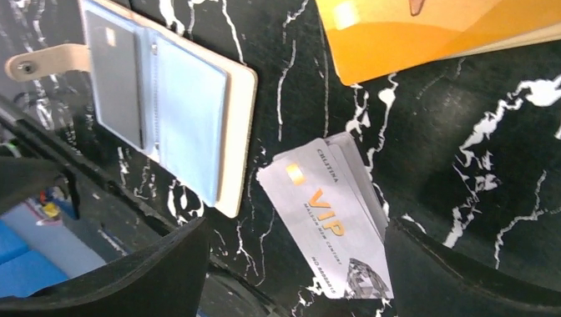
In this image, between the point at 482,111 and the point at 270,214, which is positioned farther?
the point at 270,214

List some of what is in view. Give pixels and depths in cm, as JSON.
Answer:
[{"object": "orange card", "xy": [456, 27], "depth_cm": 11.9}]

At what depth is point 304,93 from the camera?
18.0 centimetres

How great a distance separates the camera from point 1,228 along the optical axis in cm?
69.2

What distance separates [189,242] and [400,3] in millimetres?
110

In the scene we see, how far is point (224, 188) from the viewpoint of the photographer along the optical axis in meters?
0.24

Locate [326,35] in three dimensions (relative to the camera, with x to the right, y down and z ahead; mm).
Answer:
(19, -50, 149)

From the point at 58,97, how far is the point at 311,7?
0.967ft

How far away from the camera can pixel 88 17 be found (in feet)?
0.83

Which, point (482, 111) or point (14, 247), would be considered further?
point (14, 247)

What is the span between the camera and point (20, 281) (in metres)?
0.59

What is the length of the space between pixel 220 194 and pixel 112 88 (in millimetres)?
112

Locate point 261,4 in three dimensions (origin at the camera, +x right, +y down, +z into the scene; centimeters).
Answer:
(-0.9, -7.3, 17.6)

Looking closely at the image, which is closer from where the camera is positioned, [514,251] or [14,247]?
[514,251]

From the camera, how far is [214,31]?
20.1 centimetres

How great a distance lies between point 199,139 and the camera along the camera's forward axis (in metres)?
0.23

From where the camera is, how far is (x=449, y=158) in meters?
0.15

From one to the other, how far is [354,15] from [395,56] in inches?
0.88
